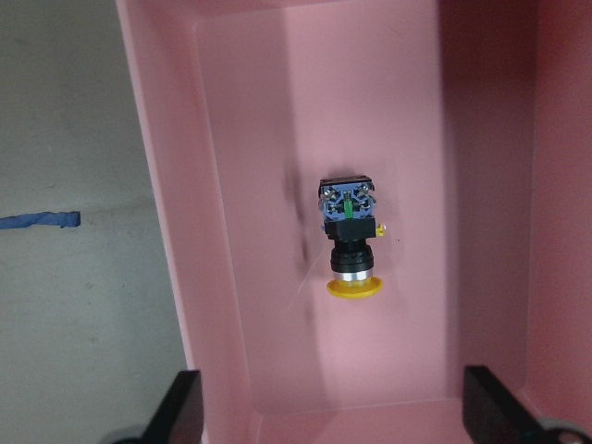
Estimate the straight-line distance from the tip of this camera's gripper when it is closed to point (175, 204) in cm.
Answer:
11.5

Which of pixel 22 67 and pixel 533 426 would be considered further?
pixel 22 67

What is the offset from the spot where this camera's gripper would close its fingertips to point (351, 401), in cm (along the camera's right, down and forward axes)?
(3.1, 8.5, 18.2)

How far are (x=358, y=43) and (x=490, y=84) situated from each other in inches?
3.61

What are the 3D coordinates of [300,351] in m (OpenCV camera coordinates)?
(0.002, 0.098, 0.331)

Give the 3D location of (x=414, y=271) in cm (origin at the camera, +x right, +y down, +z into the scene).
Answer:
(8.6, 3.5, 31.5)

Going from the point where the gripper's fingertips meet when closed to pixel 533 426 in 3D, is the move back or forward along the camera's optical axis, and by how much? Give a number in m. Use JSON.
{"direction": "back", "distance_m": 0.050}

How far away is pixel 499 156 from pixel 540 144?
0.087ft

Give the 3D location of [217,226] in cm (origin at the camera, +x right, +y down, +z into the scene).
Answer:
(-5.4, 0.2, 29.4)

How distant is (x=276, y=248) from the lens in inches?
12.26

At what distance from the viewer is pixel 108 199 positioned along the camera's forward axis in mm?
306

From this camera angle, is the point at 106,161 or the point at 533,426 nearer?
the point at 533,426

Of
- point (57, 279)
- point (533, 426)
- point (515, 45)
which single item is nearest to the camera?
point (533, 426)

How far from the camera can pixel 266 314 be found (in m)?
0.323

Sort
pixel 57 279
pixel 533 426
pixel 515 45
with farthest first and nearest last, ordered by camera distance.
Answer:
pixel 57 279 > pixel 515 45 > pixel 533 426

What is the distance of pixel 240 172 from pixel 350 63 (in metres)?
0.103

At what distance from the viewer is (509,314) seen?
0.324 m

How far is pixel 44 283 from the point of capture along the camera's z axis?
322 mm

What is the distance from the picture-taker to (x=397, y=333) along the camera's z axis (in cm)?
32.8

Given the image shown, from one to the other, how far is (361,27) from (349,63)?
23 millimetres

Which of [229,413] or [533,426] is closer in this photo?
[533,426]

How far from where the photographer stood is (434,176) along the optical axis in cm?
29.8

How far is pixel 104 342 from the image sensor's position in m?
0.334

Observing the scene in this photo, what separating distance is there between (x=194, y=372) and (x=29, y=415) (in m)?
0.299

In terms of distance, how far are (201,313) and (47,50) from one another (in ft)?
0.664

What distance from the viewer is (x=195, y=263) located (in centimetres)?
24.0

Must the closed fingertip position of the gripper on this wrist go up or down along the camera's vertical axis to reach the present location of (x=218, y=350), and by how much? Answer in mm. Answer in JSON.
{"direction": "down", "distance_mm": 21}
